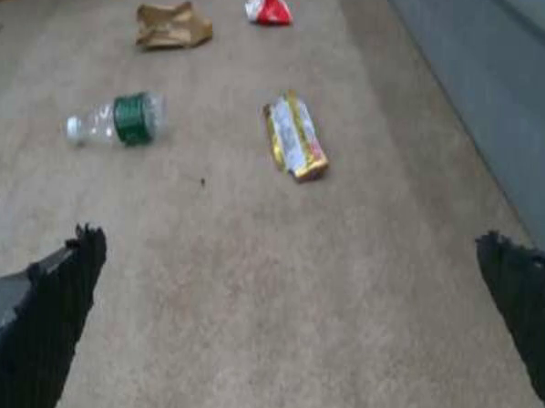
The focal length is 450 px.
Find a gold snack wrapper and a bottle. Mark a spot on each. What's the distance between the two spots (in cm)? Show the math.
Gold snack wrapper: pixel (297, 149), depth ≈ 69.3 cm
Bottle: pixel (133, 120), depth ≈ 75.2 cm
Offset in the image plane ≈ 27.6 cm
Depth offset = 75.2 − 69.3 = 5.9 cm
Distance = √(offset in the image plane² + depth offset²) = √(27.6² + 5.9²) = 28.2 cm
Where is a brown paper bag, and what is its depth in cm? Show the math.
Location: (179, 26)
Edges: (139, 27), (210, 23)
Apparent size = √((210 − 139)² + (27 − 23)²) = 71 px
True size ≈ 16.8 cm
Distance = focal length × true size ÷ apparent size = 450 × 16.8 ÷ 71 = 106.5 cm
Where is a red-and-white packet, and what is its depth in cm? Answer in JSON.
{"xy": [266, 8], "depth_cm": 108.2}
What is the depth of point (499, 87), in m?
0.601
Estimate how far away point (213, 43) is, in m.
1.052
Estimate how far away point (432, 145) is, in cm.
70.4
